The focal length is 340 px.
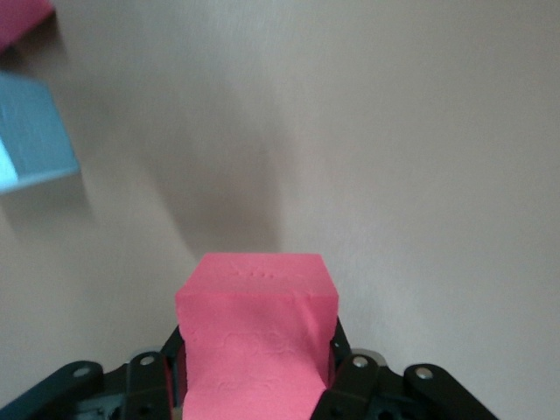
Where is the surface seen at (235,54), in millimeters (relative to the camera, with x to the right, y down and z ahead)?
(-31, -106, 226)

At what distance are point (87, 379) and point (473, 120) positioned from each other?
0.267 m

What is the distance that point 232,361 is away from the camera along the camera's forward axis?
0.420ft

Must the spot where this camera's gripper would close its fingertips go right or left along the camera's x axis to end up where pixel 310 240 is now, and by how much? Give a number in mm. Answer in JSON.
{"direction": "right", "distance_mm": 31}

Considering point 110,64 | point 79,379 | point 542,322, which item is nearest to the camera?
point 79,379

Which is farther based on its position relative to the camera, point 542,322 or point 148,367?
point 542,322

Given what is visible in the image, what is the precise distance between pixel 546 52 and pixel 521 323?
20.7 centimetres

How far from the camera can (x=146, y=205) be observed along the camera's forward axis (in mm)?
246

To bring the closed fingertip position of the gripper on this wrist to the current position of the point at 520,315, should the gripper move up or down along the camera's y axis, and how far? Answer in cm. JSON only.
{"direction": "down", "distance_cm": 2.1}

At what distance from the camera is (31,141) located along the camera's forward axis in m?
0.199

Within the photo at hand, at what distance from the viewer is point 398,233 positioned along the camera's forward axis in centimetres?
25.7

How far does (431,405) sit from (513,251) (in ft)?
0.726

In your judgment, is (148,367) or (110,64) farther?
(110,64)

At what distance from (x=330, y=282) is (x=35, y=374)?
0.277 metres

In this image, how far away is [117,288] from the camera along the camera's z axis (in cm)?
25.9

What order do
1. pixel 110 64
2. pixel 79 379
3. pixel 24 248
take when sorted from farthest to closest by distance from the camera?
pixel 24 248 → pixel 110 64 → pixel 79 379

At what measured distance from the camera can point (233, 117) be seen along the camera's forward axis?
235mm

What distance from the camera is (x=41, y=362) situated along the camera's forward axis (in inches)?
10.67

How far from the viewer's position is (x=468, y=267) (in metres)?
0.265

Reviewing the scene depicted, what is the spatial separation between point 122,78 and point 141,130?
1.41 inches

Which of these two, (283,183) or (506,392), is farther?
(506,392)

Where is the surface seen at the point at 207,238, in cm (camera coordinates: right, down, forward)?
(-5.6, 1.8, 25.3)

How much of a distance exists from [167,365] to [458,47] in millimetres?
256

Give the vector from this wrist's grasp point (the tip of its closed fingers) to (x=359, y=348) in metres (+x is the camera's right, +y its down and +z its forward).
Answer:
(0.072, 0.047, 0.111)

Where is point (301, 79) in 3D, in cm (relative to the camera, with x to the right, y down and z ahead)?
(1.3, -9.2, 23.1)

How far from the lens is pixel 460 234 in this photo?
25.9cm

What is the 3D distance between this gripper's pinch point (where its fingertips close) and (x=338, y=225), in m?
0.117
